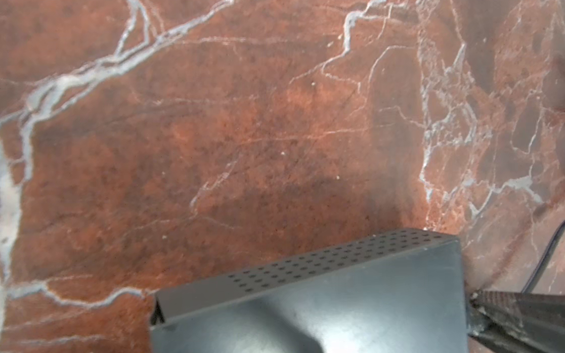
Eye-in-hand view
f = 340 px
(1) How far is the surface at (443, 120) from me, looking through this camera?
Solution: Roughly 154 millimeters.
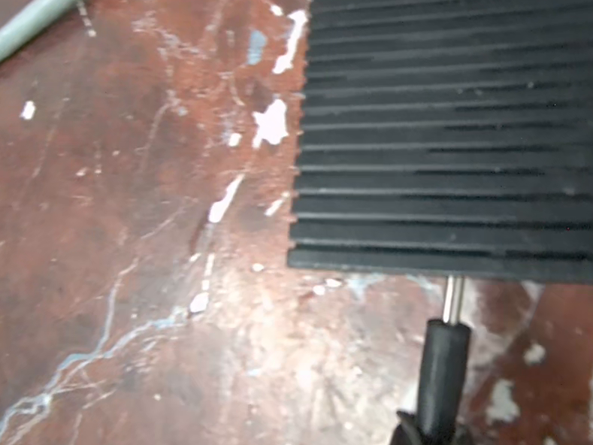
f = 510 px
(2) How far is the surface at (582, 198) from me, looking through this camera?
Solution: Roughly 70 millimeters.
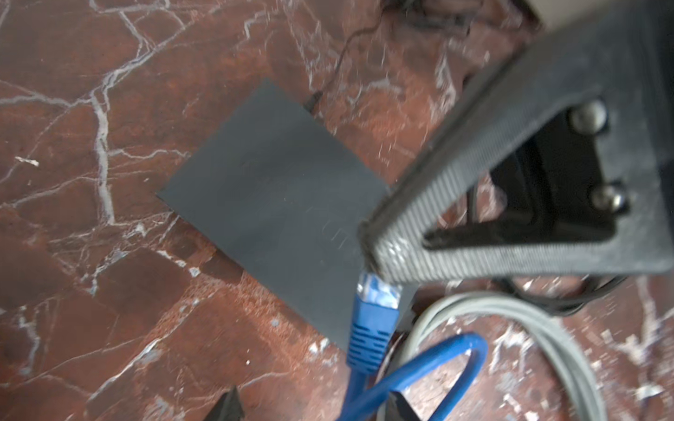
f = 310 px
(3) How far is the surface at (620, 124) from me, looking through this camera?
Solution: Roughly 84 millimeters.
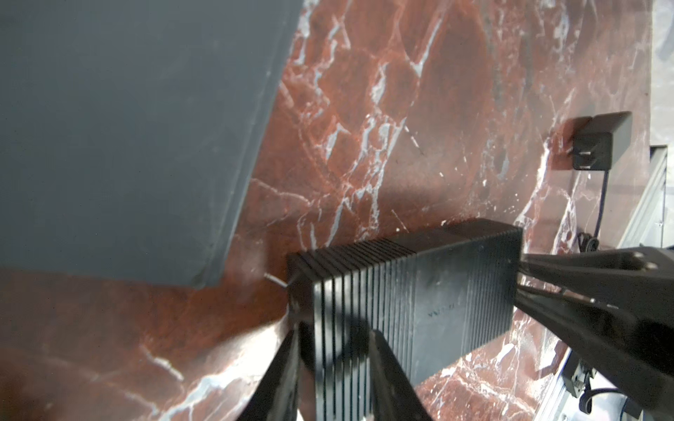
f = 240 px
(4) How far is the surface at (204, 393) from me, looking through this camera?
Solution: Roughly 94 millimeters.
